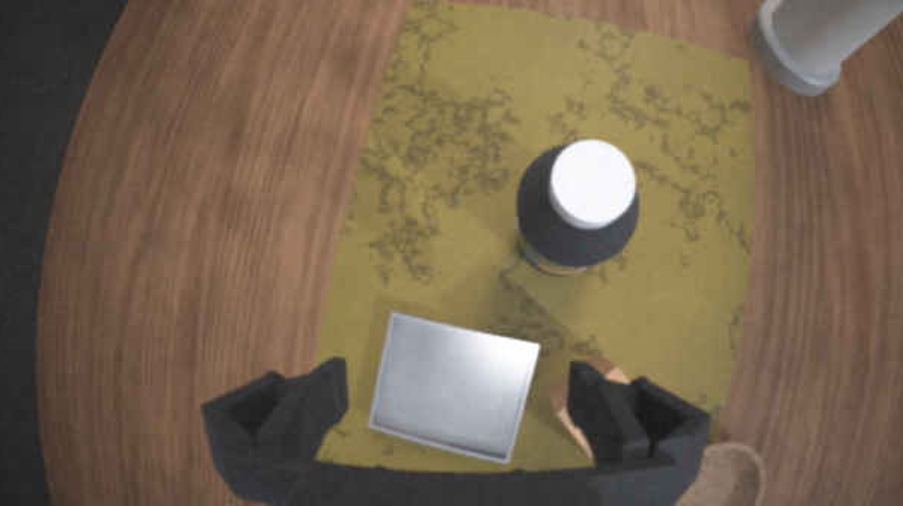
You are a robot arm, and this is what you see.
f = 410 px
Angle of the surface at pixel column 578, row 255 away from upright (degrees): 33 degrees
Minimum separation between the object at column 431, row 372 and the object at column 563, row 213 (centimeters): 4 cm
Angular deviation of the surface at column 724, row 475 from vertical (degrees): 90 degrees
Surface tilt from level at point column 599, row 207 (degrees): 0 degrees
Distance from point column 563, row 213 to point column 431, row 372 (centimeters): 15 cm
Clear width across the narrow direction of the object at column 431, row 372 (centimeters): 7 cm
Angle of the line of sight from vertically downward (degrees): 11 degrees
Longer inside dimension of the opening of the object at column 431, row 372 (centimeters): 9 cm
